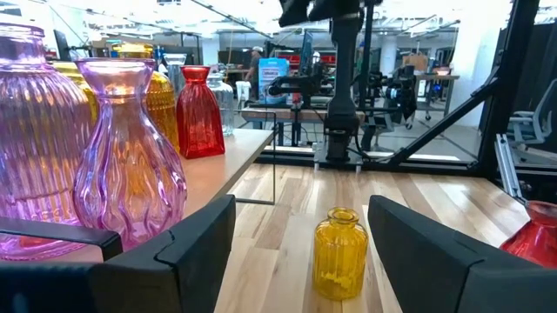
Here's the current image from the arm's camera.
<question>How far apart are the jaw tips and the pink vase at (x=36, y=138) in centimeters? A rough figure will do. Digits only.</question>
<answer>16</answer>
